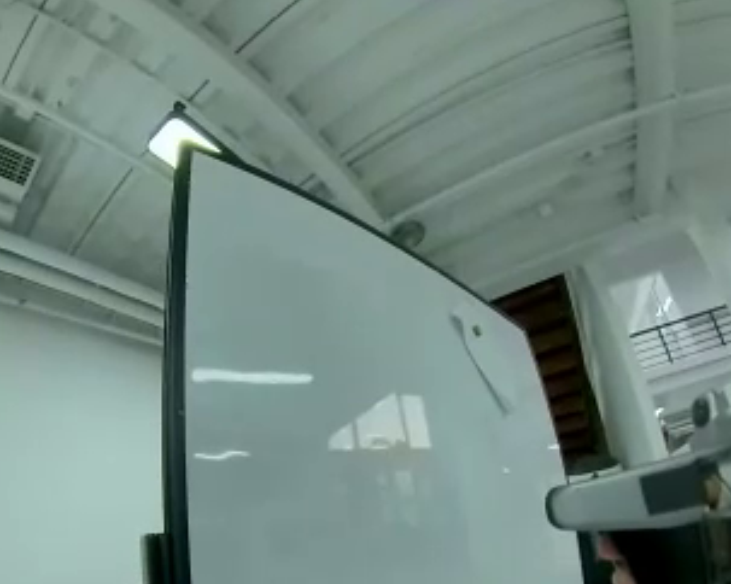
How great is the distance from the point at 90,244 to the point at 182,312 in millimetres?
1999

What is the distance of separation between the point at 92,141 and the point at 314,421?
1532 mm

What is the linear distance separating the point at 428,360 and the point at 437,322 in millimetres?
129

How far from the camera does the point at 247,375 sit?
382 mm

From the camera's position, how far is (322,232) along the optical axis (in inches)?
25.87

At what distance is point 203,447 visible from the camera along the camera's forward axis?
0.971 ft

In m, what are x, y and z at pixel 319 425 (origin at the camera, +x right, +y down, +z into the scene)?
(-0.052, 0.159, 0.418)

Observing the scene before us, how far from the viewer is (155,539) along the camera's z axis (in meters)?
0.209

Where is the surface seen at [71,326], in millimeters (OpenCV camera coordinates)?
(-1643, 81, 1680)

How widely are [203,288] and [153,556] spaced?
29.8 centimetres

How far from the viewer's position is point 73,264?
149.5cm

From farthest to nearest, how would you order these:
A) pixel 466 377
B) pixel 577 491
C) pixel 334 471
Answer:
1. pixel 466 377
2. pixel 334 471
3. pixel 577 491

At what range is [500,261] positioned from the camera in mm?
2631

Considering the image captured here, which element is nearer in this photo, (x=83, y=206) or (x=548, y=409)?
(x=548, y=409)

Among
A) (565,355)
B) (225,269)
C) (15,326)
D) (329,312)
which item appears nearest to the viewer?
(225,269)

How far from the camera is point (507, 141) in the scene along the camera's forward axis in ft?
6.624

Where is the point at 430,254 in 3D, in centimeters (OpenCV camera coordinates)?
(44.4, -26.1, 266.2)

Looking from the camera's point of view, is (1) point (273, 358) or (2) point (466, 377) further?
(2) point (466, 377)

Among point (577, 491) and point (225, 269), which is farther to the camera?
point (225, 269)

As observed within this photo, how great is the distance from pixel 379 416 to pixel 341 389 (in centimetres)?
7.8

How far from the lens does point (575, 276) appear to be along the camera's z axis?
282.6 cm

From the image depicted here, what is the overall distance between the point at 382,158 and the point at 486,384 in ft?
4.763

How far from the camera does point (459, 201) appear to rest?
230.9 cm
